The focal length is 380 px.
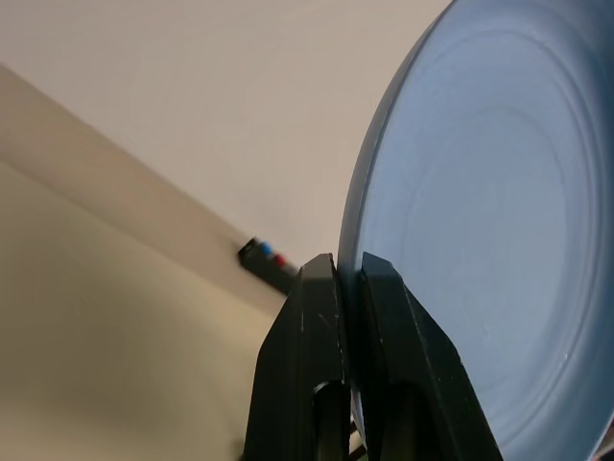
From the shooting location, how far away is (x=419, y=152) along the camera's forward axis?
0.388ft

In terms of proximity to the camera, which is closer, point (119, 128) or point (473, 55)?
point (473, 55)

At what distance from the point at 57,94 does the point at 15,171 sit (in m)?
0.214

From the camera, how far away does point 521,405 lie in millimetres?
168

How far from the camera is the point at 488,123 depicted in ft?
0.447

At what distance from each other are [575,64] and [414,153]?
100 mm

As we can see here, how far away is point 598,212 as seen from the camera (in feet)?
0.624

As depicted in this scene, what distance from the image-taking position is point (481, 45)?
126mm

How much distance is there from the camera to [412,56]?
0.095 m

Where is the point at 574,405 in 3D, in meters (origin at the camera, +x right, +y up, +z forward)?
(0.123, -0.079, 0.172)

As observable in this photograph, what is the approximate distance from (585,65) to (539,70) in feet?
0.100

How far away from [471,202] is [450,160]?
0.019 m

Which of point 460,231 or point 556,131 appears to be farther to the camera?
point 556,131

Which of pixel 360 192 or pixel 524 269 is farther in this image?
pixel 524 269

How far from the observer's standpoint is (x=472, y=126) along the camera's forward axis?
5.16 inches

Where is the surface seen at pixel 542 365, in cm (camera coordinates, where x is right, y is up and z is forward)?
(11.2, -6.3, 17.7)

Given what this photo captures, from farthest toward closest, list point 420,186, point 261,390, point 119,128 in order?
point 119,128, point 420,186, point 261,390

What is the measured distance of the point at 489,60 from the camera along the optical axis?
13.0 cm

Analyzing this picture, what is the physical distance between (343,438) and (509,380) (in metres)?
0.137

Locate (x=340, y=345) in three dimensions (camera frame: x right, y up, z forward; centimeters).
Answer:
(0.6, -1.9, 6.4)

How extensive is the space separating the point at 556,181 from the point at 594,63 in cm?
5.2

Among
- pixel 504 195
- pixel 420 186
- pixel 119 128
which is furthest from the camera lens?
pixel 119 128

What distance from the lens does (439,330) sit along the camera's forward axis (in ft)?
0.224
